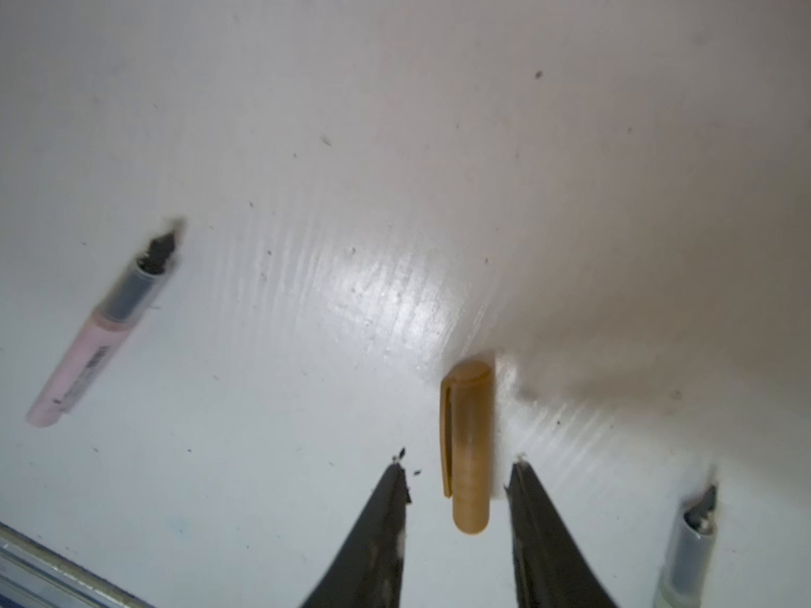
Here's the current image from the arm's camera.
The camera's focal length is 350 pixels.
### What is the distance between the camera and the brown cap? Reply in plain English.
Around 0.109 metres.

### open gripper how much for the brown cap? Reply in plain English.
Somewhere near 0.018 metres.

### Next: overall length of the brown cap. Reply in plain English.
It comes to about 0.058 metres.

